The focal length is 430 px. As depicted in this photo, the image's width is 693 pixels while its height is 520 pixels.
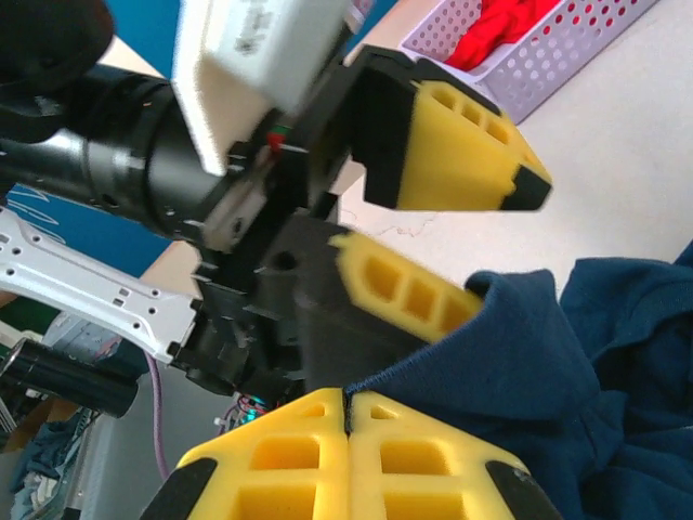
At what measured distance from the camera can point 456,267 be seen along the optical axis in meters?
0.43

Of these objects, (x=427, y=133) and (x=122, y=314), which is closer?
(x=427, y=133)

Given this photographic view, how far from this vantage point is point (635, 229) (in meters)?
0.32

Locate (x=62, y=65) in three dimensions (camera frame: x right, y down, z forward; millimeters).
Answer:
(-83, -57, 124)

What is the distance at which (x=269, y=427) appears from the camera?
73mm

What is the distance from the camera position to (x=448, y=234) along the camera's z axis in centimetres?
45.9

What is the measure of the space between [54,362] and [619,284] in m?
0.79

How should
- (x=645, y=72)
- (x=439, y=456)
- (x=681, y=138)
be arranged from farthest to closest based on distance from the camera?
1. (x=645, y=72)
2. (x=681, y=138)
3. (x=439, y=456)

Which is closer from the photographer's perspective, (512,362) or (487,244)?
(512,362)

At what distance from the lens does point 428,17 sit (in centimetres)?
61.1

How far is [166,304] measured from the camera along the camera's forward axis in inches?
15.90

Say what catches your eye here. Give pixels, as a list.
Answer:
- shirt (563, 391)

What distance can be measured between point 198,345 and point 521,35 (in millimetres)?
543

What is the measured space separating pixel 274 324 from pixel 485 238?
0.33 m

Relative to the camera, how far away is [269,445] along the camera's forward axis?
0.231ft

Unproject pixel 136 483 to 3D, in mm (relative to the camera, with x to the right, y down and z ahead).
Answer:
(-300, 323, 609)

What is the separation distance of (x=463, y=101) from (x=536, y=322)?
0.297 ft

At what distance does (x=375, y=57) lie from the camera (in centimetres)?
15.5
